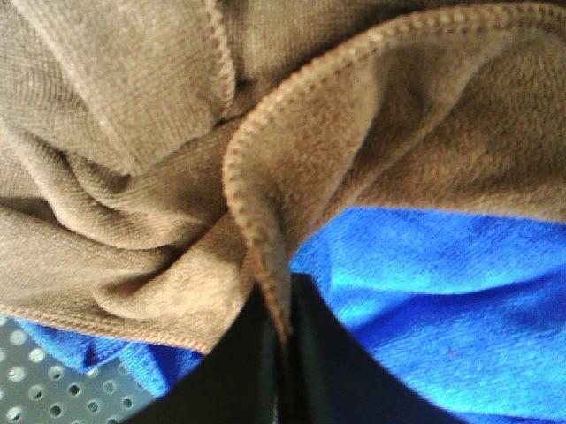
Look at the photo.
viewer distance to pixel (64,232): 149 mm
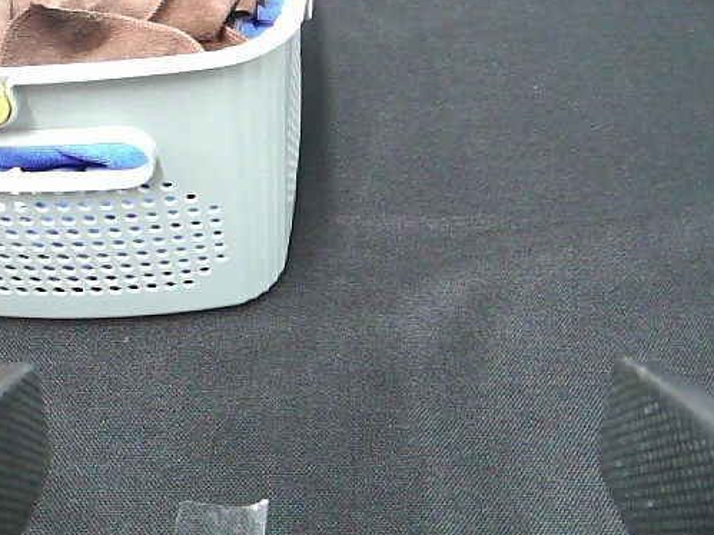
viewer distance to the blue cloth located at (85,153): 329 mm
